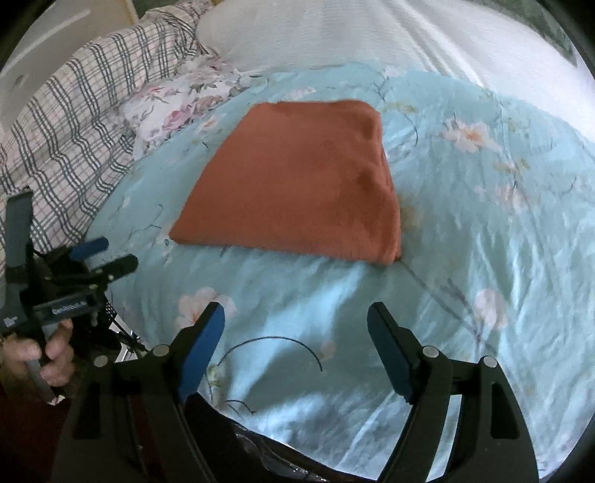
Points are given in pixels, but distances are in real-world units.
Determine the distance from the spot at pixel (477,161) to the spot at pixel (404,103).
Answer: 19.6 centimetres
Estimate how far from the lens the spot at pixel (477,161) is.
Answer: 20.9 centimetres
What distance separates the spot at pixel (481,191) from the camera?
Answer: 17.7 centimetres
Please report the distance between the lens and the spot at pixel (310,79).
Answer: 45.8 centimetres
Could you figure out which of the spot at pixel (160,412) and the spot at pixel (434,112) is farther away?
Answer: the spot at pixel (434,112)
